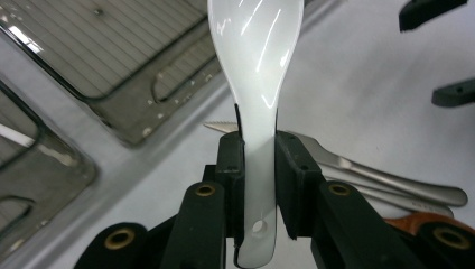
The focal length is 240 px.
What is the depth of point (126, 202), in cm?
17.5
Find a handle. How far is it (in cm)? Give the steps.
Position in the image: (443, 194)
Edges: (342, 168), (467, 200)
Span in the image = √((467 - 342)² + (200 - 168)²) = 129 px
True span ≈ 11.0 cm
Depth = focal length × true span / span in the image = 240 × 11.0 / 129 = 20.5 cm
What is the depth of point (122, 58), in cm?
21.8
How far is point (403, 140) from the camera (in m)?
0.227
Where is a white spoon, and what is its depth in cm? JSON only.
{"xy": [254, 25], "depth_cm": 8.8}
